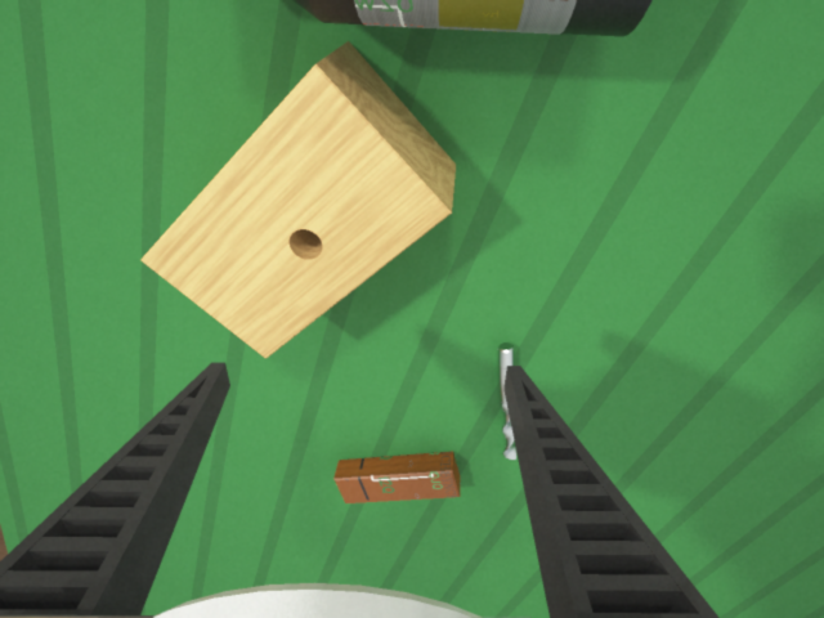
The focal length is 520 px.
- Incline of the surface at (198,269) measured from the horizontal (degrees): 0
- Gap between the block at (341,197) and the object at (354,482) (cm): 9.8
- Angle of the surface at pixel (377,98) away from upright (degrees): 0
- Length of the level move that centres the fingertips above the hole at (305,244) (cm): 3.1
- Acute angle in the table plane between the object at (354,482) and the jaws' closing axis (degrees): 14
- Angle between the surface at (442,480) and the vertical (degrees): 90
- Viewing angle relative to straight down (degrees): 35
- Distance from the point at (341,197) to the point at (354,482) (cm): 16.1
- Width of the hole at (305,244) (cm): 1.0
